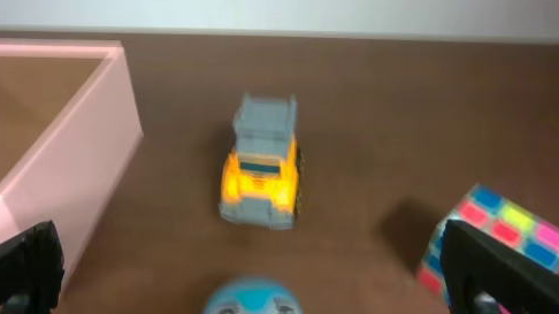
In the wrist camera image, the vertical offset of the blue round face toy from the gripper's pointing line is 4.0 in down.
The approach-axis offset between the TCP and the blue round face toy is 2.6 in.
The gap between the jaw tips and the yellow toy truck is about 7.4 in.
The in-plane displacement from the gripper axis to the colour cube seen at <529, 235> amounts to 6.9 in right and 3.7 in down.
